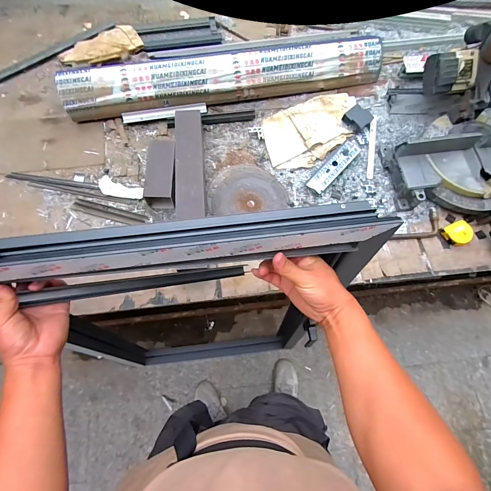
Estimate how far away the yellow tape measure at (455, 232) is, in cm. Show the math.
Edge pixels: (445, 240), (471, 227)
Real size ≈ 8.4 cm
Apparent size = √((471 - 445)² + (240 - 227)²) = 29 px
Focal length ≈ 300 px
Depth = focal length · real size / apparent size = 300 · 8.4 / 29 = 86.9 cm
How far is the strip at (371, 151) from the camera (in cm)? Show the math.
Edge pixels: (374, 115), (370, 179)
Real size ≈ 20.9 cm
Apparent size = √((374 - 370)² + (179 - 115)²) = 64 px
Depth = focal length · real size / apparent size = 300 · 20.9 / 64 = 98.0 cm
